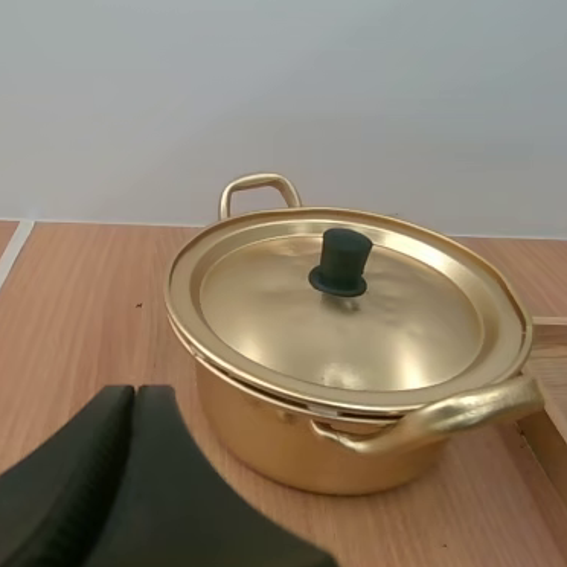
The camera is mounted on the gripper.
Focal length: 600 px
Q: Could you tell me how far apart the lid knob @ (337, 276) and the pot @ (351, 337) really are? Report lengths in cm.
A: 3.4 centimetres
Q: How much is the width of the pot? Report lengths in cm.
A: 15.8 centimetres
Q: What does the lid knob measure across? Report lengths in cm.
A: 2.1 centimetres
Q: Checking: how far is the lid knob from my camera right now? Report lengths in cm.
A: 27.5 centimetres
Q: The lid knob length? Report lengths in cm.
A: 3.2 centimetres
